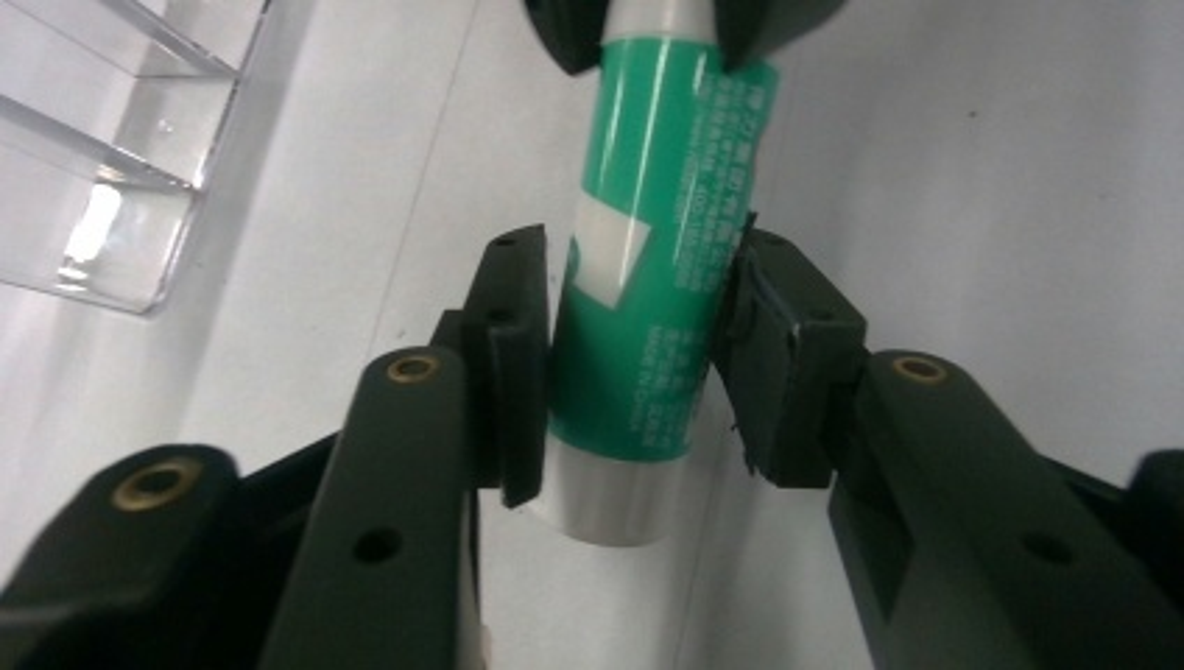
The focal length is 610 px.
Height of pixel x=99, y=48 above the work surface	2.0 cm
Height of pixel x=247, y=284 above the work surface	0.0 cm
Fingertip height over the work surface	2.4 cm
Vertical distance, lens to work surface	12.2 cm
